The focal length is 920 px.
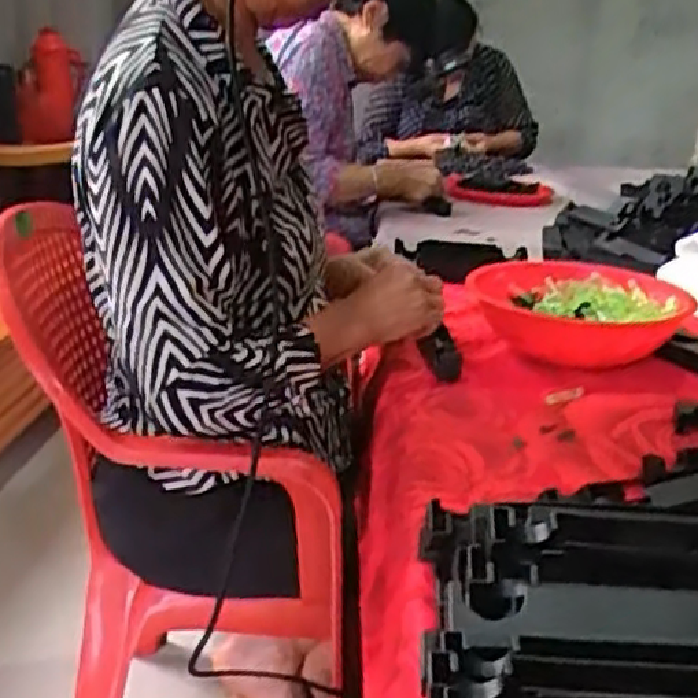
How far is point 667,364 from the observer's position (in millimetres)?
1078

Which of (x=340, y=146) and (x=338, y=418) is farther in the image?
(x=340, y=146)

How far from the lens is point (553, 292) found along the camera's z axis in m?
1.218

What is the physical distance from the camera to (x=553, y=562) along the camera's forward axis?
531 mm

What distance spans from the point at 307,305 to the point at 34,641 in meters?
0.720

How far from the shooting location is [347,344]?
95.0cm

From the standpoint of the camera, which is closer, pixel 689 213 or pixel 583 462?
pixel 583 462

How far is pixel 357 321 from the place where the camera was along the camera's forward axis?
0.960 metres

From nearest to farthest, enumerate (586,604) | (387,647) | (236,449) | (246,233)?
(586,604), (387,647), (236,449), (246,233)

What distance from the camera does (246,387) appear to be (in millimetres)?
821

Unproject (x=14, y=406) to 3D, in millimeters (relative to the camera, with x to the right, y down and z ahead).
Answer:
(-666, 115, 1846)

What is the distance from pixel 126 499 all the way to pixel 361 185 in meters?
1.560

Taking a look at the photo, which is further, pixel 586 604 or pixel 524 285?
pixel 524 285

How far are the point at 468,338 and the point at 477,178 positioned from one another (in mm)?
1824

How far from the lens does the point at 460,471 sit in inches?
32.74

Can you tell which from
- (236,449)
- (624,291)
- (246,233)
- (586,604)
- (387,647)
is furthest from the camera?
(624,291)

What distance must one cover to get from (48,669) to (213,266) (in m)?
0.747

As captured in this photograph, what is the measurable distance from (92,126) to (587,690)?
2.337 feet

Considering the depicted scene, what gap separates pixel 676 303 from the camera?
1126mm

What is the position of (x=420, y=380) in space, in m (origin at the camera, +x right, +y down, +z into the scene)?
(0.081, 0.036, 1.041)

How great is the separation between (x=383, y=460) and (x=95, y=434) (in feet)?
0.952

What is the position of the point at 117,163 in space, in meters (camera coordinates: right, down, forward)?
(-0.215, -0.172, 0.861)

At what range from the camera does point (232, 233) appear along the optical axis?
903mm
